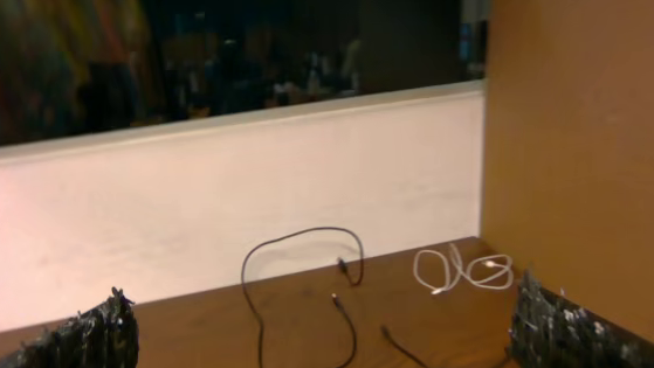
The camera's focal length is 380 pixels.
**Question:** Please compute the straight-line distance between pixel (28, 132) and pixel (473, 292).
A: 39.3 inches
B: 28.0 inches
**Answer:** A

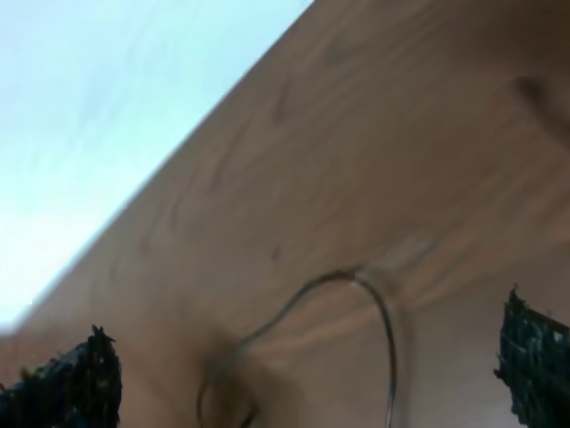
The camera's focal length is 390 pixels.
**Question:** Please compute the straight-line distance between pixel (39, 186) and pixel (385, 276).
A: 20.7 inches
B: 36.5 inches
**Answer:** A

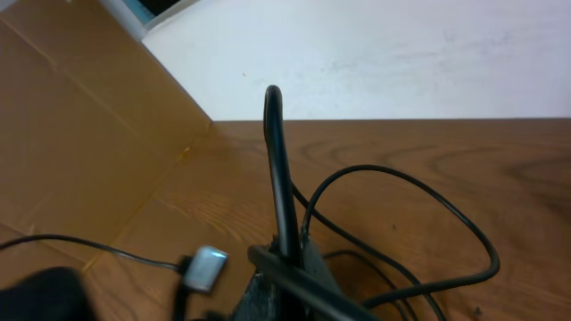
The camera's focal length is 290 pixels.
**Question:** Please compute the straight-line distance between pixel (227, 47) and pixel (258, 193).
A: 14.2 inches
B: 31.8 inches
C: 21.3 inches
**Answer:** A

